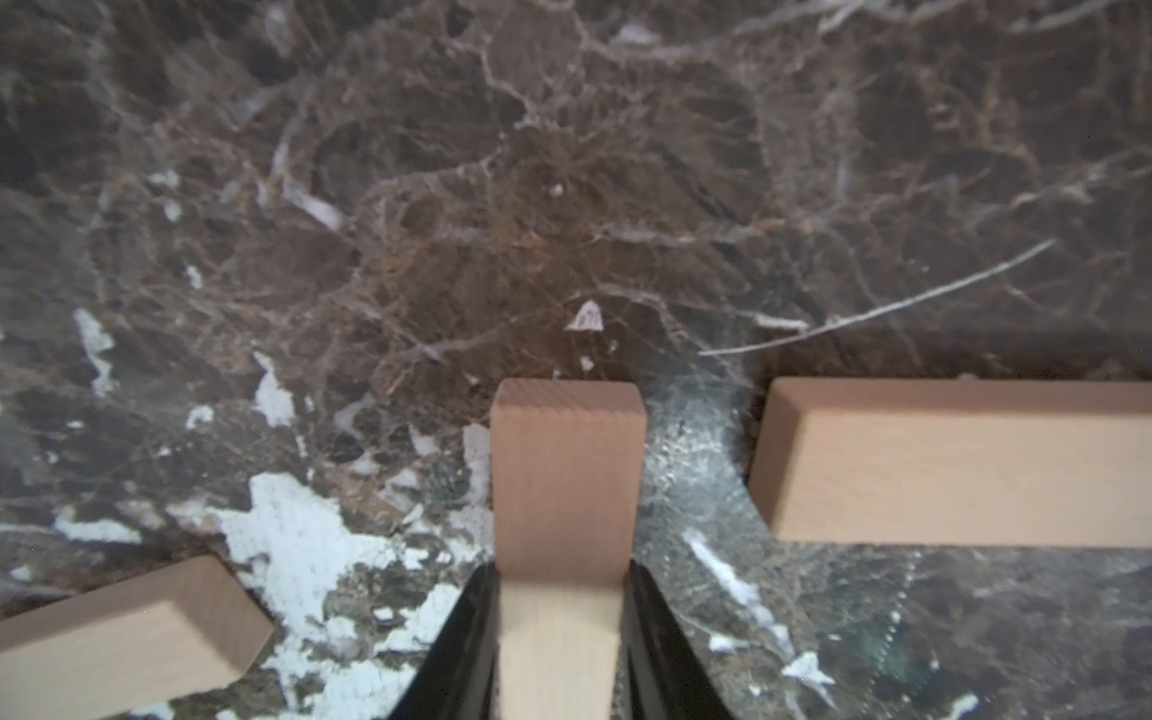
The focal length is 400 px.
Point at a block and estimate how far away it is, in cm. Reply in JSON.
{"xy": [885, 461], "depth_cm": 7.7}
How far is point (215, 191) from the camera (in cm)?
7.4
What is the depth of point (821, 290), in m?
0.078
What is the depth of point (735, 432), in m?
0.089
